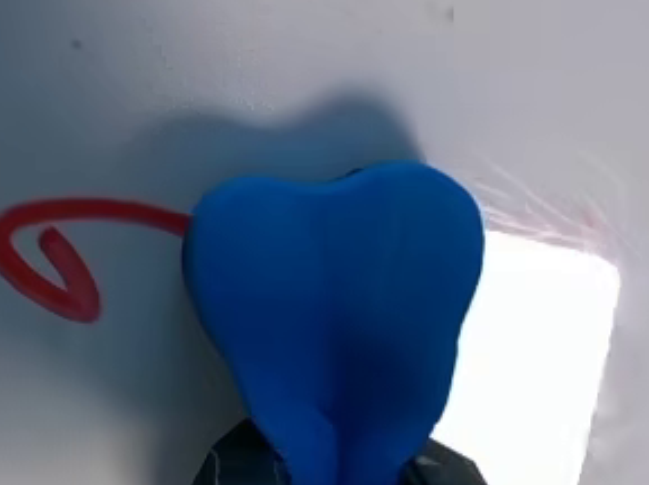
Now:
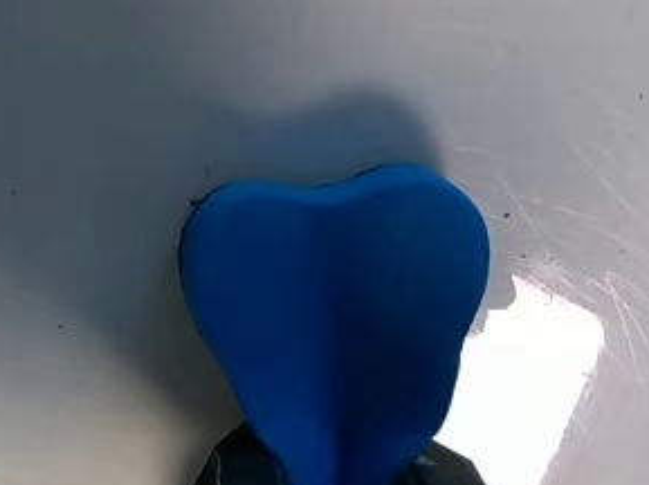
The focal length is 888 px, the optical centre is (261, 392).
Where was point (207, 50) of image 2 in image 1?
out of view
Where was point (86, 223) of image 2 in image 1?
out of view
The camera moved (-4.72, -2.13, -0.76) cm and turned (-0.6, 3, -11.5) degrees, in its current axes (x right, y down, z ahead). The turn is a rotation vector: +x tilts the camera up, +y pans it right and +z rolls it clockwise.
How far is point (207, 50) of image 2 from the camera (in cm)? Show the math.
Match in image 1: out of view, so can't triangulate
Depth by eye ~ 10.5 cm
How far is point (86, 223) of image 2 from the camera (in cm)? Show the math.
Match in image 1: out of view, so can't triangulate
Depth by eye ~ 11.4 cm
